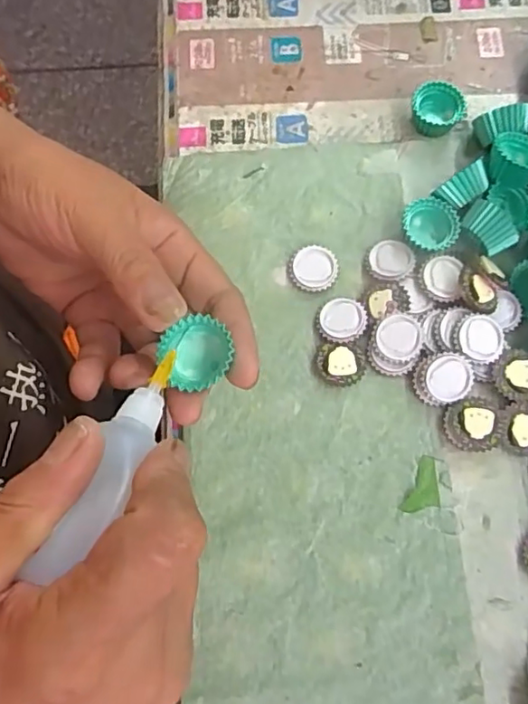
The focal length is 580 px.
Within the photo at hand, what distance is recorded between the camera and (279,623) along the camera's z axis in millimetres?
293

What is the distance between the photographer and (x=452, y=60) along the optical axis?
0.380 meters

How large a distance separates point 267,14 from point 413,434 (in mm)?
291

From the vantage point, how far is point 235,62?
0.383 m

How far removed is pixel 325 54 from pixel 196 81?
0.086 m

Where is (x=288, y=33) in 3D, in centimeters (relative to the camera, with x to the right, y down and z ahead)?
(1.6, -21.0, 38.7)

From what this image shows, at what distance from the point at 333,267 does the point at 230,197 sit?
7.7 cm

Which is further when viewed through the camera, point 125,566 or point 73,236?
point 73,236

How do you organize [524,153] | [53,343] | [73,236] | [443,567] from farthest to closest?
[53,343], [524,153], [443,567], [73,236]

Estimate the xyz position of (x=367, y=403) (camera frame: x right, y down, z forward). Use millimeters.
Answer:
(57, 28, 322)

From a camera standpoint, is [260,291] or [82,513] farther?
[260,291]

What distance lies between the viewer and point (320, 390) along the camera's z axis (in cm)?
32.5

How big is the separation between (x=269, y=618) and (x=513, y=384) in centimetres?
17.7

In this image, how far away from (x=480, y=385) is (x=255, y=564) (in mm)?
155

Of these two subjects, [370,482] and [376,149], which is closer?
[370,482]

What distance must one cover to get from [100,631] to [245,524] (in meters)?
0.154

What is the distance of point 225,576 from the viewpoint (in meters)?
0.299

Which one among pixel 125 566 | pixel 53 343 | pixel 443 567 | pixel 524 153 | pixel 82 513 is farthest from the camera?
pixel 53 343

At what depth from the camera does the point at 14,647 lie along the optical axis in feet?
0.526

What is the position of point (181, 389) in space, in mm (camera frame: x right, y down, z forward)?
(-34, 16, 244)

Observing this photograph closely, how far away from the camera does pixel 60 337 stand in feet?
1.220

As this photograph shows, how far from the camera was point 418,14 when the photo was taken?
392 mm

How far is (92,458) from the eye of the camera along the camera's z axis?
192 millimetres
